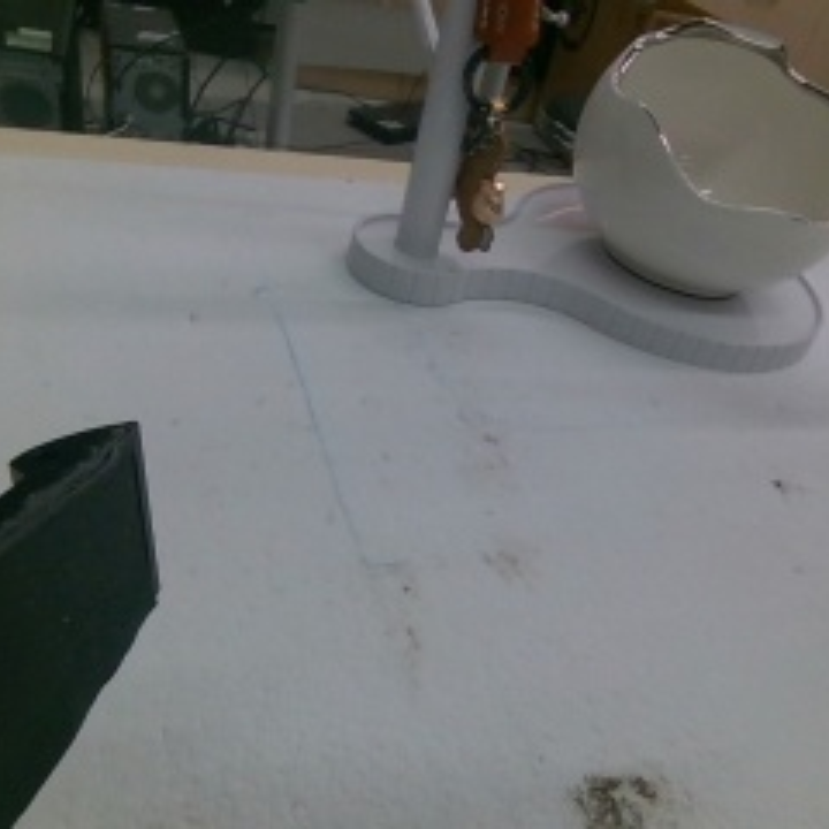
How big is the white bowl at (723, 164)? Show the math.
Actual size ≈ 12.4 cm
Edges: (609, 72), (817, 259)
Size in pixels = √((817 − 609)² + (259 − 72)²) = 280 px
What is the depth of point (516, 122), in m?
2.66
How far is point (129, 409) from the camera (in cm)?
23.8
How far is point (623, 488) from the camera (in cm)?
26.3
